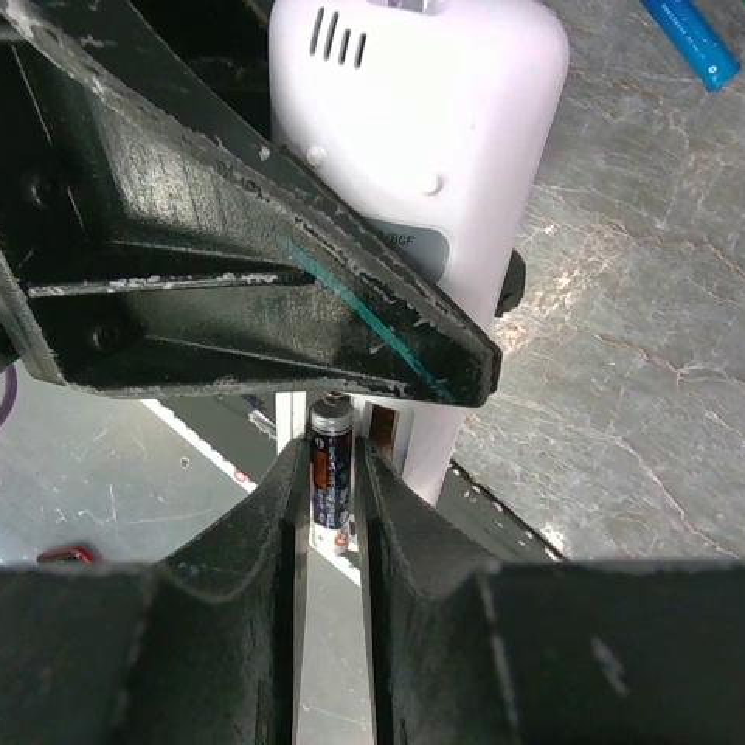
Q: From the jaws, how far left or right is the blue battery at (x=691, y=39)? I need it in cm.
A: 11.8 centimeters to the right, more or less.
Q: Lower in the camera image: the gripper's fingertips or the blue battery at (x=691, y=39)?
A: In the camera image, the gripper's fingertips appear lower than the blue battery at (x=691, y=39).
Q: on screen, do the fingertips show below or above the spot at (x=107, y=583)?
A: The fingertips appear above the spot at (x=107, y=583) in the photo.
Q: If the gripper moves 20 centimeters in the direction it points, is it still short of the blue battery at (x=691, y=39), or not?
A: no
